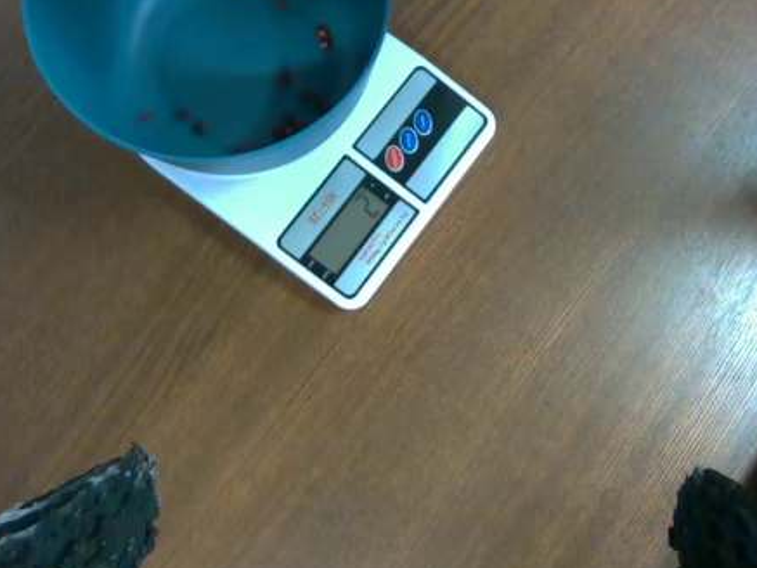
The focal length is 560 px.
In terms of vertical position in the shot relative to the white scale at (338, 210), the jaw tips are further down.
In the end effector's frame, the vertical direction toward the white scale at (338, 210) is down.
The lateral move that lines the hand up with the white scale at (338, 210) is 5.1 centimetres left.
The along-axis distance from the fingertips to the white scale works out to 24.7 centimetres.
